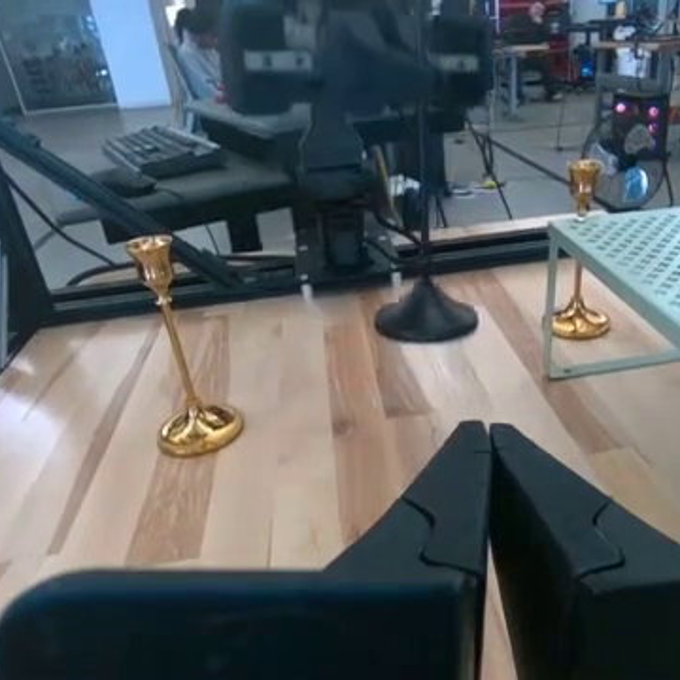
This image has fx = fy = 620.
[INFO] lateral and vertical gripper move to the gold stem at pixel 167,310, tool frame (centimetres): left: 20.1; down: 7.8
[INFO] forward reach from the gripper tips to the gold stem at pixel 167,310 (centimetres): 32.6
